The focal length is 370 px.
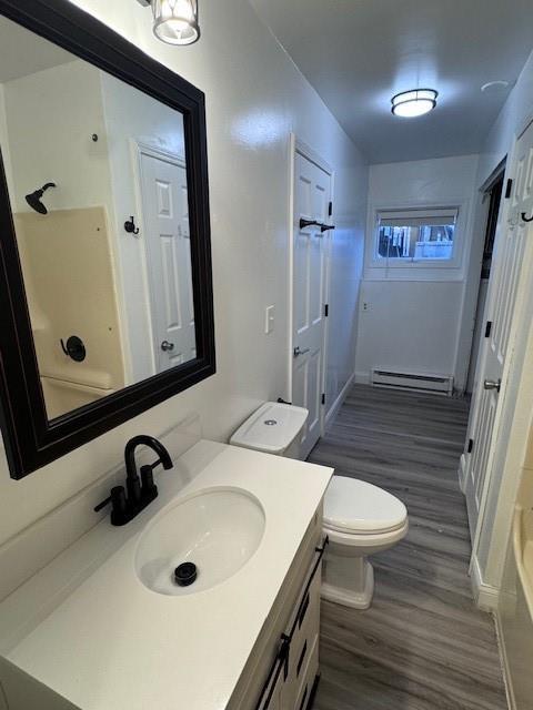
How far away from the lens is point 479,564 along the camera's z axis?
5.52 ft

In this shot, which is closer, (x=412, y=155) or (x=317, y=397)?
(x=317, y=397)

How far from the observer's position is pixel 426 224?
12.9 feet

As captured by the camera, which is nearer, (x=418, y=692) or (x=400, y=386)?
(x=418, y=692)

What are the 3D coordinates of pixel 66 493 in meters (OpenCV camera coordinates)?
(-0.46, 0.32, 0.84)

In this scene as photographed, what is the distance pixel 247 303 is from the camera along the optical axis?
1571 mm

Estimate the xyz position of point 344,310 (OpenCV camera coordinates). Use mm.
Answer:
(759, -436, 3545)

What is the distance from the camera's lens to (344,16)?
1.45m

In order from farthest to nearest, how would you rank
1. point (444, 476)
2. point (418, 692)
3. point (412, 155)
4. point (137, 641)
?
point (412, 155) → point (444, 476) → point (418, 692) → point (137, 641)

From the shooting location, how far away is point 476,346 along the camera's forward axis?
365 cm

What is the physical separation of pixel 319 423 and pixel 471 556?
134cm

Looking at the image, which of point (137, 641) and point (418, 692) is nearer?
point (137, 641)

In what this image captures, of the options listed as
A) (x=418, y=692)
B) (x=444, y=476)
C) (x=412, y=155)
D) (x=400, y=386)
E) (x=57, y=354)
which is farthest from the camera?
(x=400, y=386)

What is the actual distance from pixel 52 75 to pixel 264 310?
116 cm

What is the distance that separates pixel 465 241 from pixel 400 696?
12.3ft

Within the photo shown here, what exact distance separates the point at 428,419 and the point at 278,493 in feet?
9.13

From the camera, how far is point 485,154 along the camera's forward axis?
3062 millimetres

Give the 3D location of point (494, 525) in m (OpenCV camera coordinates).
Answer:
(0.96, 0.71, 1.53)

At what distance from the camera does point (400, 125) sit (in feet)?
8.82

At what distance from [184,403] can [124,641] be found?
0.68 m

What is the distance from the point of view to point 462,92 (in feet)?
6.98

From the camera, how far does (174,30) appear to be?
2.79ft

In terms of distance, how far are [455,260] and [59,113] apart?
3.98m
